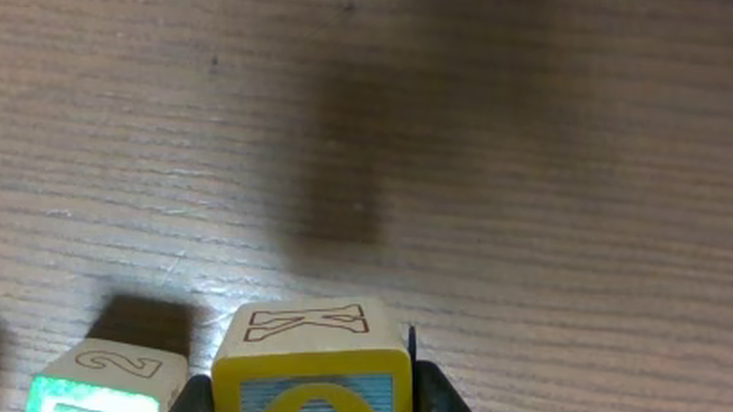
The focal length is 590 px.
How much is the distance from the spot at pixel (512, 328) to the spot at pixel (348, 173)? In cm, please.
roughly 6.1 cm
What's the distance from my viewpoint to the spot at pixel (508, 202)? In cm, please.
Around 16.0 cm.
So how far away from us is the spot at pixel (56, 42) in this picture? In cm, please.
About 14.8 cm from the camera.
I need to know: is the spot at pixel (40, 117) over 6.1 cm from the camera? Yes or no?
Yes.
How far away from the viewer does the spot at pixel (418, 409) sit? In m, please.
About 0.086 m from the camera.
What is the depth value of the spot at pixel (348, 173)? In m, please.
The depth is 0.157 m.
